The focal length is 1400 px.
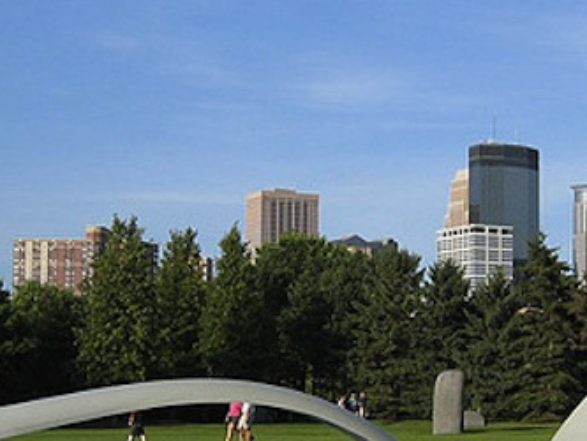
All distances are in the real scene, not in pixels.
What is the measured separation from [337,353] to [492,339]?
10551 millimetres

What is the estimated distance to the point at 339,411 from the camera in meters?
11.5

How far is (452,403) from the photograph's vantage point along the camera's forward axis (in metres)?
32.3

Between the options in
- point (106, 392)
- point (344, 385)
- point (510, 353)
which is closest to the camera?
point (106, 392)

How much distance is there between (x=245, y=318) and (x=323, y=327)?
7.25 meters

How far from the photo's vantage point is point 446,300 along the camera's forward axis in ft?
158

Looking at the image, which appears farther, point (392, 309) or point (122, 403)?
point (392, 309)

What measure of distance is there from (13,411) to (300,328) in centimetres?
4582

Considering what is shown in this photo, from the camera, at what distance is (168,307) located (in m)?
46.6

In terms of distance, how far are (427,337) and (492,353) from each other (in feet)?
10.3

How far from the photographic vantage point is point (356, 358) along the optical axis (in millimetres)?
49812

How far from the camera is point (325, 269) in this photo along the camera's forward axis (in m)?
65.5

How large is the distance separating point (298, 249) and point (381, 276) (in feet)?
69.2

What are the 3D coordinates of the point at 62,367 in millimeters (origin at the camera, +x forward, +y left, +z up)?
(54500, 8897, -5700)

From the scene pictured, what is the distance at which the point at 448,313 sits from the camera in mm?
47941

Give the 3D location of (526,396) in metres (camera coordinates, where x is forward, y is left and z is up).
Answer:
(43.34, -7.28, -5.49)

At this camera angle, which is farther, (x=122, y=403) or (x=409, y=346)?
(x=409, y=346)

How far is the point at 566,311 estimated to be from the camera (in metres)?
45.9

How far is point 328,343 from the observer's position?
2192 inches

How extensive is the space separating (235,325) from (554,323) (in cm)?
1130

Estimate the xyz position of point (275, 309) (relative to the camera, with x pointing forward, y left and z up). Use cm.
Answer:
(5880, 73, -375)

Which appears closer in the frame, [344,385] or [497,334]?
[497,334]

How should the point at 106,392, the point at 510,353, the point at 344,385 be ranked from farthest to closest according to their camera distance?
1. the point at 344,385
2. the point at 510,353
3. the point at 106,392
